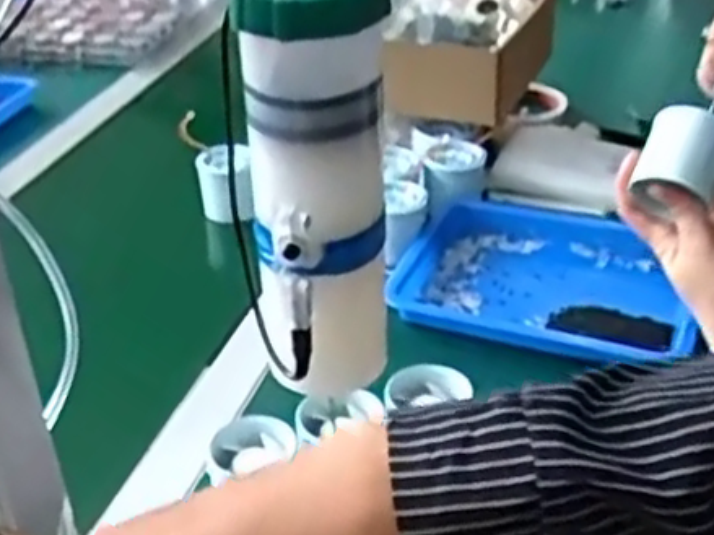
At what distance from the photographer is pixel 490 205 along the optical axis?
0.893 meters

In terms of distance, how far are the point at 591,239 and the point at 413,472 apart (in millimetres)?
545

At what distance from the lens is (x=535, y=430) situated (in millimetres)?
345

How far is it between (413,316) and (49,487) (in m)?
0.354

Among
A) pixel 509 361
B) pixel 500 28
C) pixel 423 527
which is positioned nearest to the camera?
pixel 423 527

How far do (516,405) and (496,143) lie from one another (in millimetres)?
659

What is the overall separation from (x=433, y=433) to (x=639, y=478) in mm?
69

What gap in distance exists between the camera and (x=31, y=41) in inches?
52.53

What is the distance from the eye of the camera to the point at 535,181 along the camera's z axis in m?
0.925

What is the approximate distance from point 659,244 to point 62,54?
0.906 metres

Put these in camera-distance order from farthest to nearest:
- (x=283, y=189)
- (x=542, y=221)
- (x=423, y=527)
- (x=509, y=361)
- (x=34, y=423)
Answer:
(x=542, y=221)
(x=509, y=361)
(x=34, y=423)
(x=283, y=189)
(x=423, y=527)

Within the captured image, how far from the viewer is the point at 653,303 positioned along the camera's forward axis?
787 mm

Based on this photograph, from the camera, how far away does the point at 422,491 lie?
33.8 centimetres

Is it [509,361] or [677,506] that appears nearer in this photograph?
[677,506]

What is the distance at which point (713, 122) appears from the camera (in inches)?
25.25

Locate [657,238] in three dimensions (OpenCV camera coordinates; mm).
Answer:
(194, -19, 675)

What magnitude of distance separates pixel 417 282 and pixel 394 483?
477mm

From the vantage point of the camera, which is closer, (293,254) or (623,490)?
(623,490)

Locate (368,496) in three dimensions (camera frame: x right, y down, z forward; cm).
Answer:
(0.4, 7.6, 33.9)

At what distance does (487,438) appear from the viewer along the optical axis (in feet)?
1.138

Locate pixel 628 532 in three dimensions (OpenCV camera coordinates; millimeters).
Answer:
(90, 88, 344)

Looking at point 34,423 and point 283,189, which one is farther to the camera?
point 34,423

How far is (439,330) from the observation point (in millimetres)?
767
